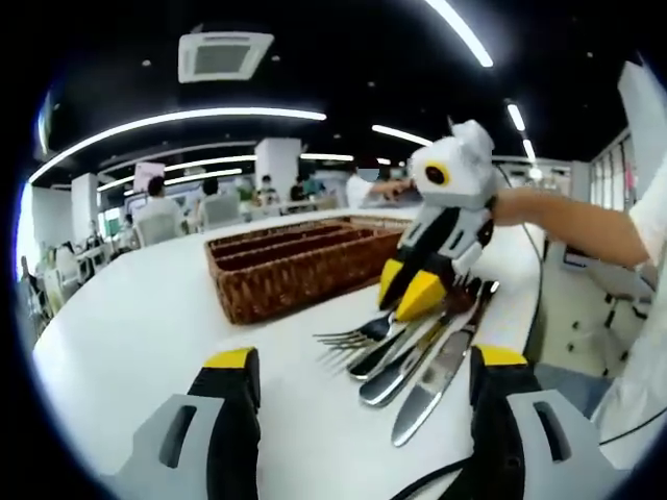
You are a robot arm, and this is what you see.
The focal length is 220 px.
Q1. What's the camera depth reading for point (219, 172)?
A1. Maybe 3848 mm.

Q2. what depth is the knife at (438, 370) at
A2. It's about 119 mm away.

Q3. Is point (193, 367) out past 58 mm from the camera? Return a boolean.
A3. true

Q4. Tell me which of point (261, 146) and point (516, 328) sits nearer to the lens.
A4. The closer one is point (516, 328).

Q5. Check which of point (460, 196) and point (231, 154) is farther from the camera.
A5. I'd go with point (231, 154).

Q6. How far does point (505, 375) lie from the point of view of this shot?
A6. Maybe 67 mm.

